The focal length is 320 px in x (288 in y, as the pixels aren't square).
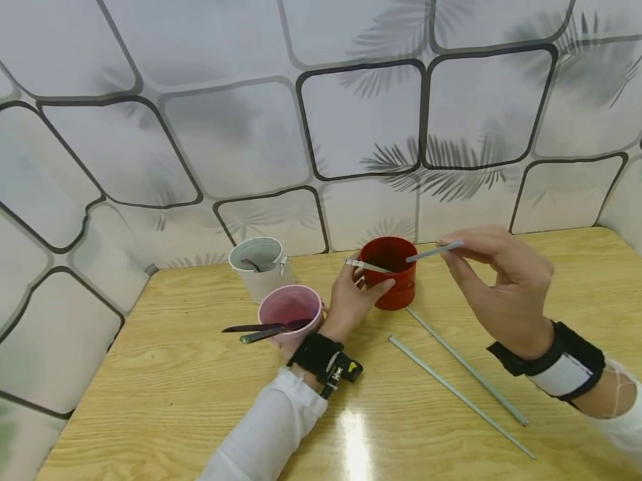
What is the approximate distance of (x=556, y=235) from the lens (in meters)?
0.648

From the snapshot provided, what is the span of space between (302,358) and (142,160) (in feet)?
1.350

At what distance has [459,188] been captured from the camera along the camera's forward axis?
58.6 cm

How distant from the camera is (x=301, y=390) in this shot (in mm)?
400

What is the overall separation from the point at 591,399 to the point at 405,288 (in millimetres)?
272

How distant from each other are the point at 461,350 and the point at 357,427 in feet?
0.661

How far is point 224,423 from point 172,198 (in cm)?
40.4

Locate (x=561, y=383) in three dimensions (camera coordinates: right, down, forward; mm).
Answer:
(217, 143, 272)

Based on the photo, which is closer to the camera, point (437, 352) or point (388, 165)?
point (437, 352)

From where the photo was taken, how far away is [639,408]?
0.264m

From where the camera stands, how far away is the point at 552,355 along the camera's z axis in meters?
0.280

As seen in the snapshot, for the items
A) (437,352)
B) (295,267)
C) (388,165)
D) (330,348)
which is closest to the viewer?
(330,348)

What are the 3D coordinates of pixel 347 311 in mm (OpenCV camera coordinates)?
(37, 110, 448)

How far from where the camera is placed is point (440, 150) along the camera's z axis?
1.789 feet

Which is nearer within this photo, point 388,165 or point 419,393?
point 419,393

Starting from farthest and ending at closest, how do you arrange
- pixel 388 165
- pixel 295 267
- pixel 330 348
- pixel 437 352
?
pixel 295 267
pixel 388 165
pixel 437 352
pixel 330 348

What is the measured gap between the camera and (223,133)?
506mm

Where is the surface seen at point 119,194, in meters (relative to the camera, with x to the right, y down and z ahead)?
(-0.347, -0.089, 0.589)

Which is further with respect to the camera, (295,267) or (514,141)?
(295,267)

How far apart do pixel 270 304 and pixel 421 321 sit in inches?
10.03

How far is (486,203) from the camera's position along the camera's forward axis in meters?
0.606

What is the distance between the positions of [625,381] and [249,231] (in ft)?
1.932

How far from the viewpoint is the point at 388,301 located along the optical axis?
0.528 meters
